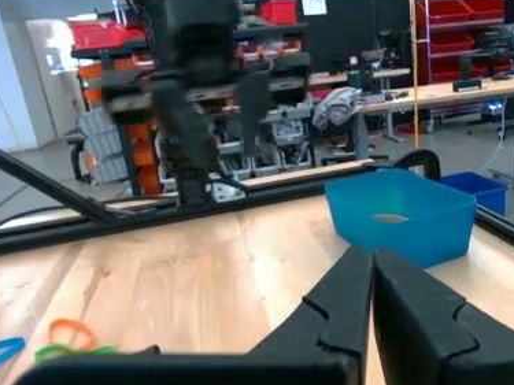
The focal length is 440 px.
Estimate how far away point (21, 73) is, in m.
4.665
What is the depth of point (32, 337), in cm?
44.1
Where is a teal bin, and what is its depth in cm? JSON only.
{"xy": [405, 230], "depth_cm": 47.5}
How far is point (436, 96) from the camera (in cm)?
248.4
